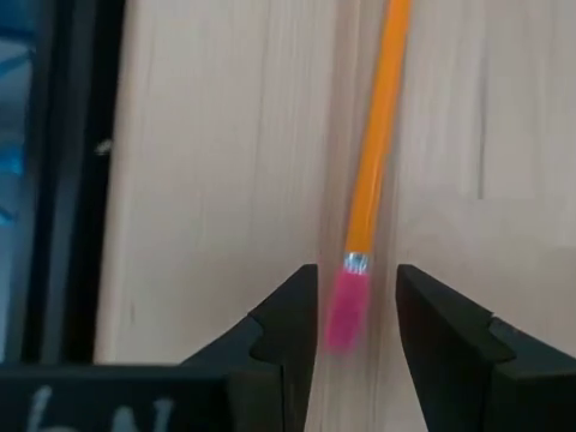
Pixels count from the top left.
Pixel (508, 198): more than 6 centimeters from the lens or not?
Answer: Yes.
Estimate the real-world distance between pixel (508, 198) and pixel (202, 315). Measure in cm.
Answer: The distance is about 10.5 centimeters.
Compute the depth of pixel (130, 333) in camera coordinates. Measure in cm.
Answer: About 13.1 centimeters.
